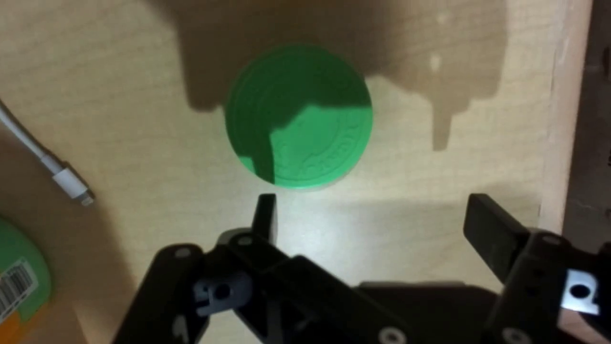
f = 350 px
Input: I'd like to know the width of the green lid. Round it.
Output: 7 centimetres
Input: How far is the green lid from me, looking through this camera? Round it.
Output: 17 centimetres
